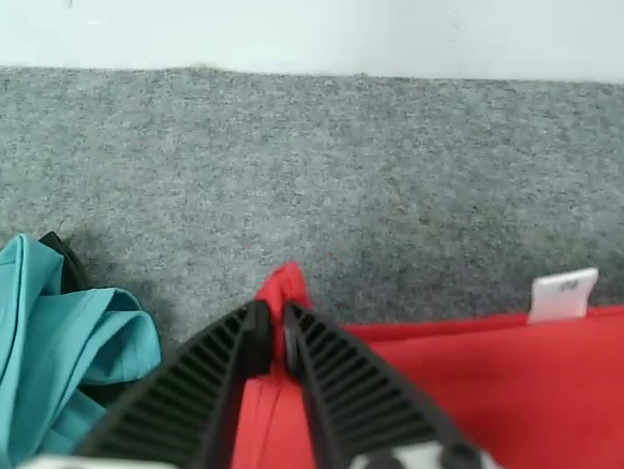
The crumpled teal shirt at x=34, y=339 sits 7.6 inches from the camera.
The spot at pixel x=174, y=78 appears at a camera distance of 12.6 inches.
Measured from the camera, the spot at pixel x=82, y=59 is 12.5 inches away.
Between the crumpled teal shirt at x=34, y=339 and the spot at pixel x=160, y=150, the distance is 5.5 inches.
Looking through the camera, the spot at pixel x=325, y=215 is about 11.0 inches away.
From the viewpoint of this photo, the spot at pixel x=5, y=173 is 11.3 inches away.
